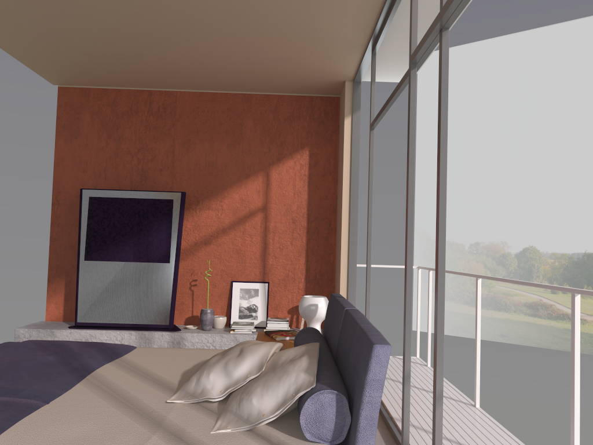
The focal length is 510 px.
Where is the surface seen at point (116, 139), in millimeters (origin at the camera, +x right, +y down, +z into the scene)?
(-2213, -1016, 6320)

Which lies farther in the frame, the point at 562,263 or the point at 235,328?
the point at 562,263

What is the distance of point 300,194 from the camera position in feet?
20.8

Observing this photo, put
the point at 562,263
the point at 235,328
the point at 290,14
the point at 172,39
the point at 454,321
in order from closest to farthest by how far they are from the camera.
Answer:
the point at 290,14
the point at 172,39
the point at 235,328
the point at 562,263
the point at 454,321

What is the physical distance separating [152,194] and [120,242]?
646 mm

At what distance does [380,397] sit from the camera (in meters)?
1.70

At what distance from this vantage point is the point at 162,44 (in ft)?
16.2

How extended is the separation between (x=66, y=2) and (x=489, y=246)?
2005 centimetres

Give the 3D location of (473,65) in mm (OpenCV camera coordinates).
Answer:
(7658, -6780, 22229)

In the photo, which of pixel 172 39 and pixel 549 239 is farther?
pixel 549 239

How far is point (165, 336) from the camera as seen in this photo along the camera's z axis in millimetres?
5646

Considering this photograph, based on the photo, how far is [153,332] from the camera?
223 inches

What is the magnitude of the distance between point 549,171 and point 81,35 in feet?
63.6

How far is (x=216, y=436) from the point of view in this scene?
1.83 metres

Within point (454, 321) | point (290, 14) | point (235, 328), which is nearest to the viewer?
point (290, 14)

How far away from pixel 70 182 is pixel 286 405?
530 centimetres

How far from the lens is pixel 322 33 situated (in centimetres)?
458

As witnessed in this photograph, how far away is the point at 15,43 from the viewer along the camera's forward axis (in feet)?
16.5

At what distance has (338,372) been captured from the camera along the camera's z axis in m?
2.22

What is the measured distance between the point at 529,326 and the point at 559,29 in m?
11.7

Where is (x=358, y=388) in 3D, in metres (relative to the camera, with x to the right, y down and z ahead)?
(0.22, 0.58, 1.80)

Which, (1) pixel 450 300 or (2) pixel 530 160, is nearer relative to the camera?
(2) pixel 530 160

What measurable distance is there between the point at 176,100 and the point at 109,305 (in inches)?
102
